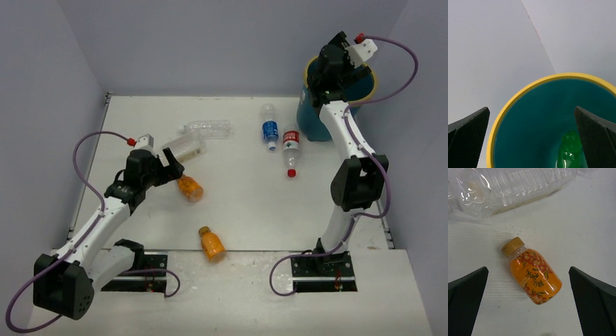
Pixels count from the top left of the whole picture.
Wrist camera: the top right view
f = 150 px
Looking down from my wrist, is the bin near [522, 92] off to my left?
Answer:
Yes
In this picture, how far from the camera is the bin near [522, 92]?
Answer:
About 32.6 cm
